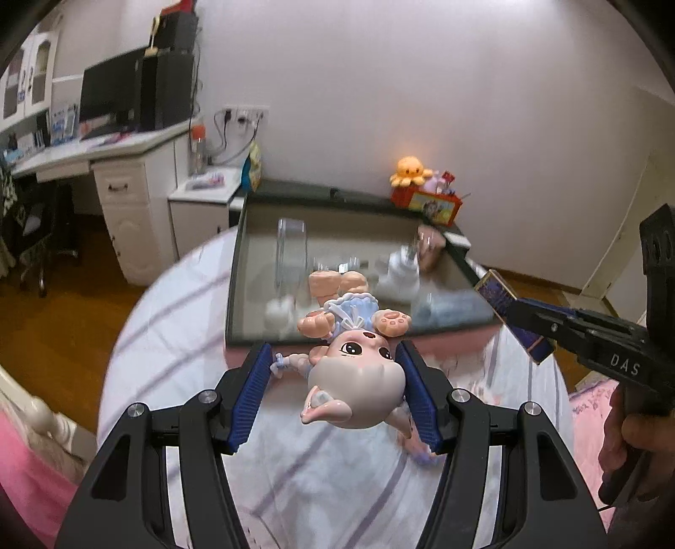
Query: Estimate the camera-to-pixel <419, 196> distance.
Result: Approximately 118.2 cm
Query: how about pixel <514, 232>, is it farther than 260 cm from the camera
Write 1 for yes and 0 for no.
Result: 0
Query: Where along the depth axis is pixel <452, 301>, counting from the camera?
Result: Approximately 23.0 cm
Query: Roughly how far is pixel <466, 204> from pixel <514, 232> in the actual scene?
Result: Approximately 53.4 cm
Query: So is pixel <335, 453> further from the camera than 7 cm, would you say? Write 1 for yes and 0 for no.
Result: 1
